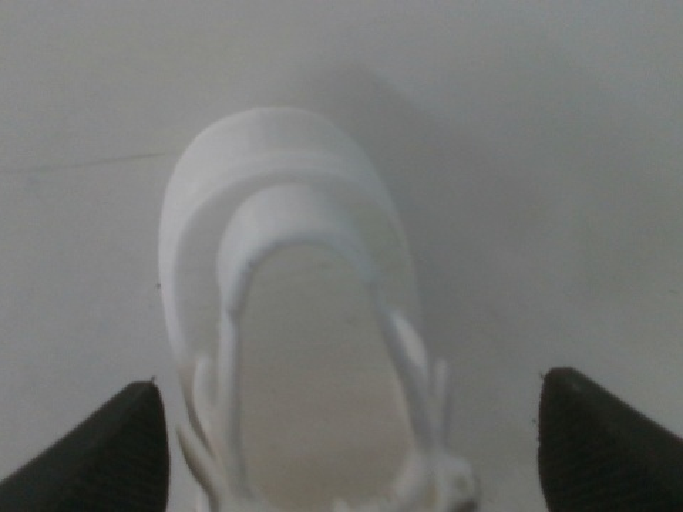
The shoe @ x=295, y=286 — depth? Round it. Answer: About 13 centimeters.
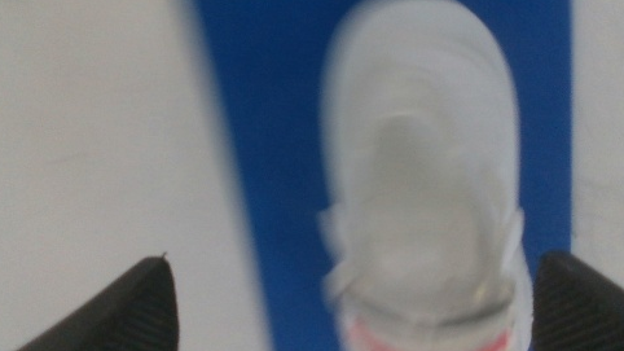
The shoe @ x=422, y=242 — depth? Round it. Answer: About 20 centimeters.
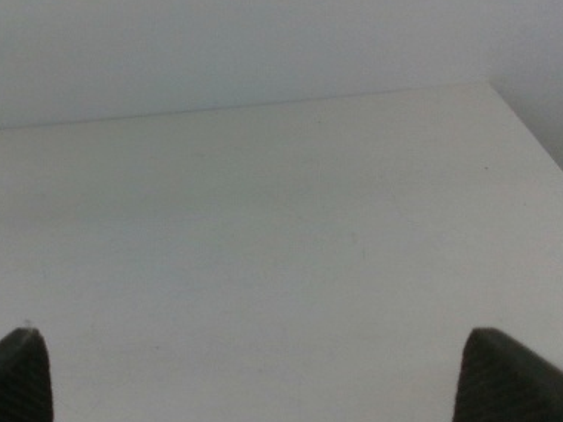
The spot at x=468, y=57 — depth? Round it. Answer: About 64 centimeters.
